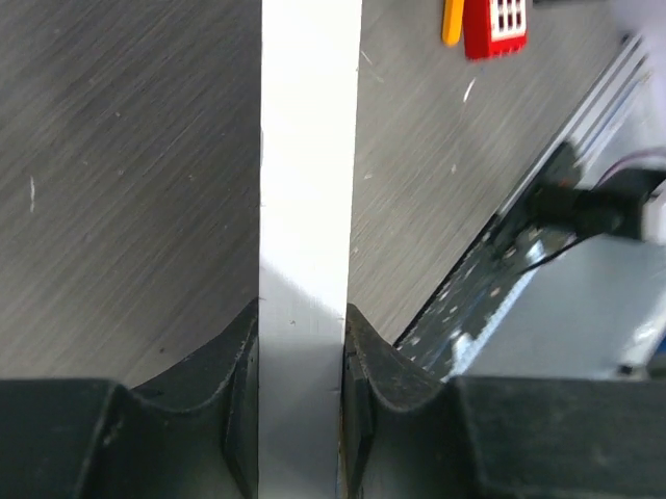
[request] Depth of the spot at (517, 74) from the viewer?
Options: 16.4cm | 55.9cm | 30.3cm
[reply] 55.9cm
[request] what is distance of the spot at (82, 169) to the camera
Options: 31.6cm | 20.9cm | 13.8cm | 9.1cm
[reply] 31.6cm
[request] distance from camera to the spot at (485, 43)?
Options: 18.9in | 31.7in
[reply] 18.9in
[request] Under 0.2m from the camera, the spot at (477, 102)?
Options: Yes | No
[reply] No
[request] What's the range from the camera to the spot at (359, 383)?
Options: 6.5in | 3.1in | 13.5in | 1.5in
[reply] 3.1in
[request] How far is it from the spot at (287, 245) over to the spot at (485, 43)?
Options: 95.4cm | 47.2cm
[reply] 47.2cm
